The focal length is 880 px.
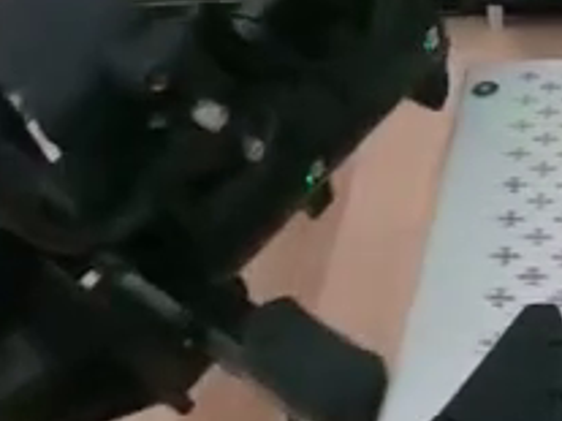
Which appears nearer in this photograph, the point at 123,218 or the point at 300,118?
the point at 123,218

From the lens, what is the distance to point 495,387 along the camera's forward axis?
7.8 centimetres

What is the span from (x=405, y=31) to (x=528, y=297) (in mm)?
104

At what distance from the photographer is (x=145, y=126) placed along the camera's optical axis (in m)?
0.218

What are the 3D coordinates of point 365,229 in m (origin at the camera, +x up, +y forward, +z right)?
(-0.010, 0.469, 0.045)

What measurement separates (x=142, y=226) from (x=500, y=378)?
15.4 cm

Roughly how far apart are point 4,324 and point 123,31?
3.17 inches

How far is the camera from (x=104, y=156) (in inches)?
8.46

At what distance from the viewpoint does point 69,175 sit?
8.36 inches

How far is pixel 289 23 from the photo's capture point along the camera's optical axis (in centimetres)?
25.3

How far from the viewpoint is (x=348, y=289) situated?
1.427 feet

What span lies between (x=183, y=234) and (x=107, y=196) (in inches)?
0.82

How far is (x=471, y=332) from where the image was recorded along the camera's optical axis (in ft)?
0.689

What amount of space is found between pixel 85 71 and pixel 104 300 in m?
0.055

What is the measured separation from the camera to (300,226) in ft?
1.583

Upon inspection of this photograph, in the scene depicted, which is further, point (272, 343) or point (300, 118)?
point (300, 118)

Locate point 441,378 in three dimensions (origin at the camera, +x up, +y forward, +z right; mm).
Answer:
(-39, 201, 37)

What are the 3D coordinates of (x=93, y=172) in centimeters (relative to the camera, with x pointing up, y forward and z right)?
(0.9, 21.5, -4.1)

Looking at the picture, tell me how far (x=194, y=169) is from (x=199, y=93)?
19 mm

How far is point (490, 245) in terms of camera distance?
0.234 m
